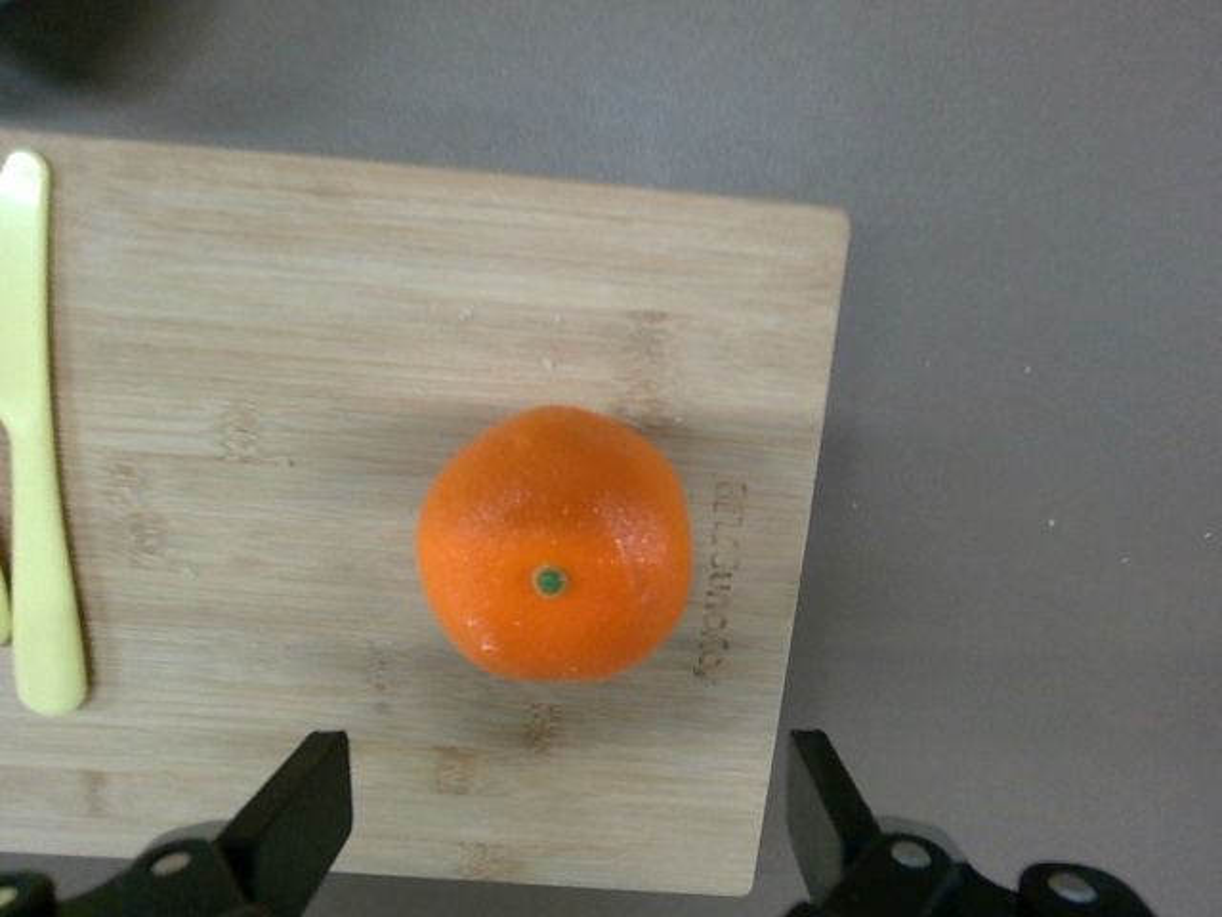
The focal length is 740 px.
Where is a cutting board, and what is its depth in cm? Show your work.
Location: (380, 344)
Edges: (66, 495), (800, 564)
Size in the image = sqrt((800 - 66)^2 + (564 - 495)^2) = 737 px
Physical size: about 23.2 cm
Depth = focal length * physical size / size in the image = 740 * 23.2 / 737 = 23.3 cm
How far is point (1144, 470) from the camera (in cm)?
24.9
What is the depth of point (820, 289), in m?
0.220
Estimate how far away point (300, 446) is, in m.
0.227
